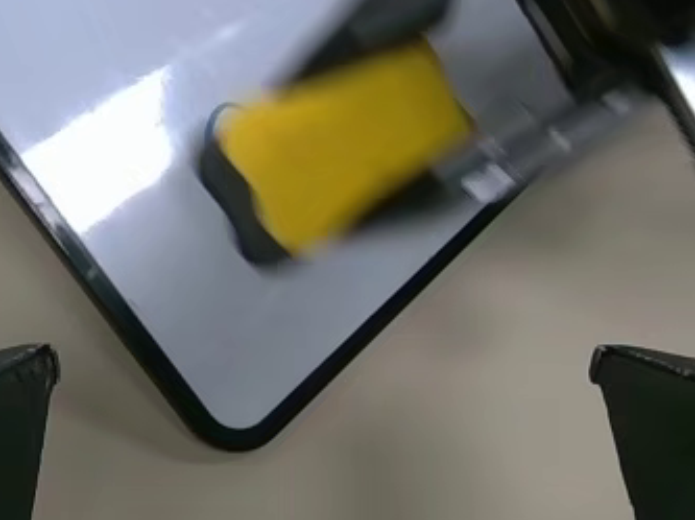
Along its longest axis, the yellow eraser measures 6 cm.
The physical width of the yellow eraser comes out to 3 cm.
